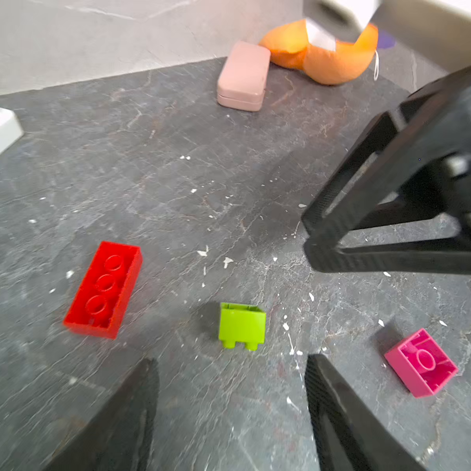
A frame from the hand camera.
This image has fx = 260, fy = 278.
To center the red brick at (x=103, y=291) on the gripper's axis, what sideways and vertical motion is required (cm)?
9.6 cm left; 4.0 cm down
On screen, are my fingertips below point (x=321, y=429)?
No
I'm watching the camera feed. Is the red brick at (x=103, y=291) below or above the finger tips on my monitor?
Above
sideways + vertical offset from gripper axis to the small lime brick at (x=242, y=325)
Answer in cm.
0.6 cm right; 5.4 cm down
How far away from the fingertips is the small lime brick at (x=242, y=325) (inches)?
Approx. 3.6 in
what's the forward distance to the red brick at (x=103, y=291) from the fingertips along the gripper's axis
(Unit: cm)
Approx. 9.0 cm
